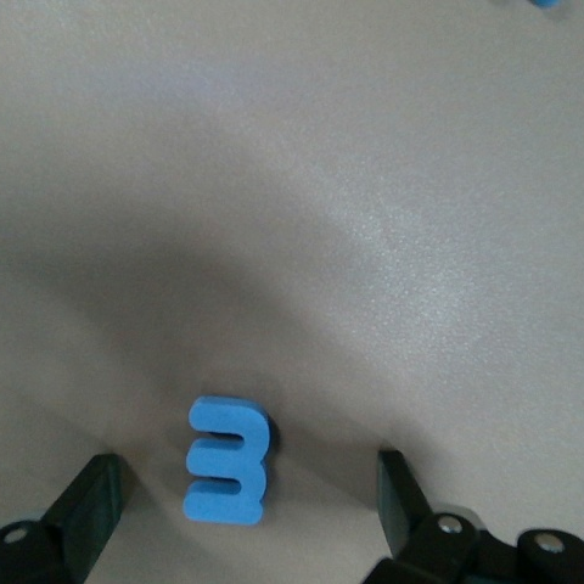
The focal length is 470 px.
The width of the blue letter is 2.4 centimetres.
The estimated length of the blue letter is 3.7 centimetres.
